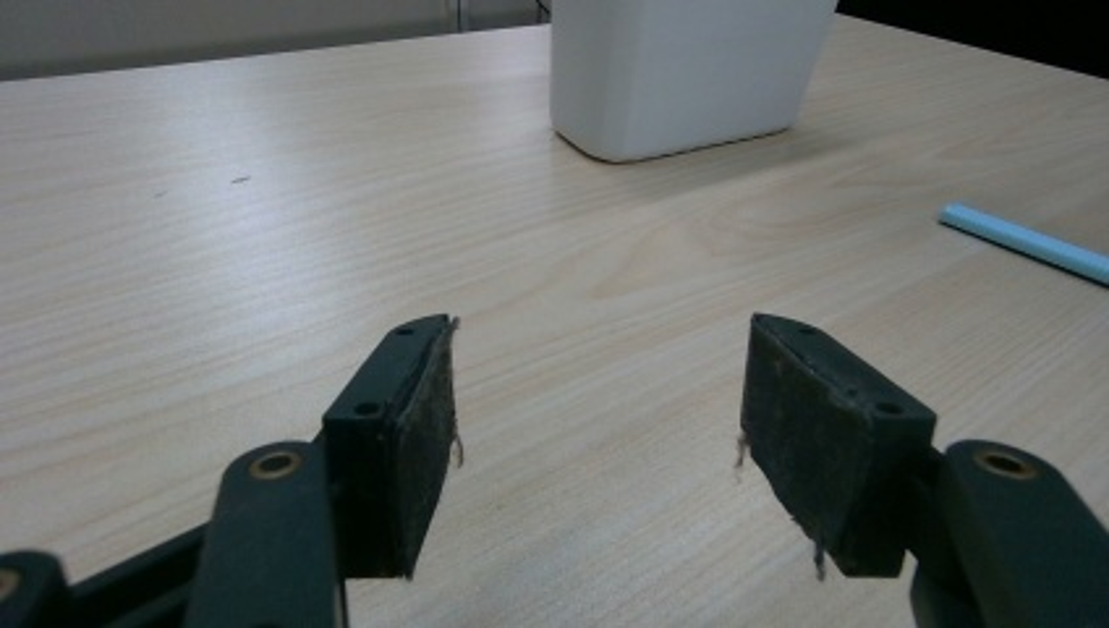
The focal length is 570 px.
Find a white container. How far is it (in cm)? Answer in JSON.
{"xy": [678, 71], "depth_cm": 26.3}
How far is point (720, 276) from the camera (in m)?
0.217
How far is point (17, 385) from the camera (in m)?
0.161
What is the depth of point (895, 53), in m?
0.470
